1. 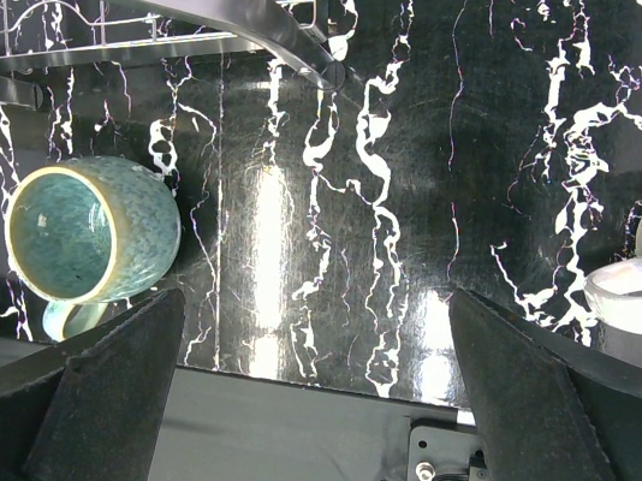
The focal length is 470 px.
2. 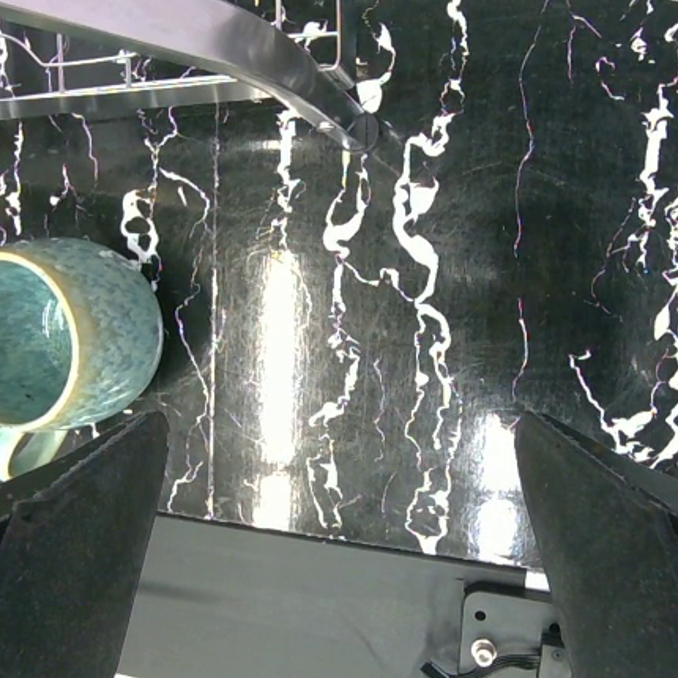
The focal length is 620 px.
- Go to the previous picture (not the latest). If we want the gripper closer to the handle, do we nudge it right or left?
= left
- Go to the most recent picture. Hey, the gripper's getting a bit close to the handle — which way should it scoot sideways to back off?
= right
